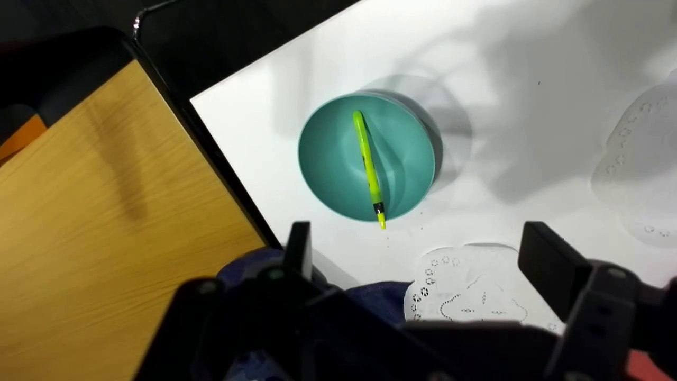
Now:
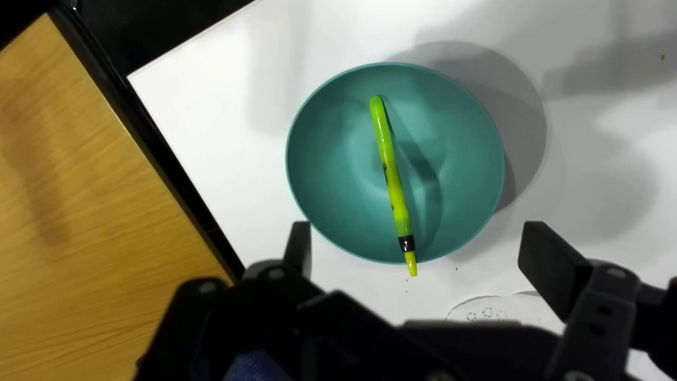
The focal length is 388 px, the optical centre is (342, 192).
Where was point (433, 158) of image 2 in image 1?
[398, 151]
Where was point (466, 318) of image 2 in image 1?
[432, 266]
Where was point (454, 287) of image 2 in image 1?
[420, 242]
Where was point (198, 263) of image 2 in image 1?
[239, 230]
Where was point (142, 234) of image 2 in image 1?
[199, 209]
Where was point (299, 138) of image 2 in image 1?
[306, 140]
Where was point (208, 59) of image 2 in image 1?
[245, 87]
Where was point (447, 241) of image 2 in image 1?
[405, 207]
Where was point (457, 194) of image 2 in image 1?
[414, 176]
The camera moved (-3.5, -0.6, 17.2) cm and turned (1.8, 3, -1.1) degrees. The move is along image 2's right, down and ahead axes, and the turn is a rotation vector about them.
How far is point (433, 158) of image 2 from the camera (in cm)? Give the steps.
Match in image 1: (398, 151)
Lens distortion: small
Without the rotation = (398, 151) rotated by (-1.8, -3, 1.1) degrees = (378, 164)
Parallax in x = 378 - 433 = -55 px
Pixels from centre = 378 - 342 = 36 px
Depth = (focal length · move right - pixels from centre · move ahead) / parallax = (388 · (-3.5) - 36 · 17.2) / (-55) = (-1358 - 619.2) / (-55) = -1977.2 / (-55) = 35.9 cm
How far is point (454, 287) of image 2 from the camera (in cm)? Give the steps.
Match in image 1: (420, 242)
Lens distortion: small
Without the rotation = (420, 242) rotated by (-1.8, -3, 1.1) degrees = (398, 255)
Parallax in x = 398 - 454 = -56 px
Pixels from centre = 398 - 342 = 56 px
Depth = (focal length · move right - pixels from centre · move ahead) / parallax = (388 · (-3.5) - 56 · 17.2) / (-56) = (-1358 - 963.2) / (-56) = -2321.2 / (-56) = 41.4 cm
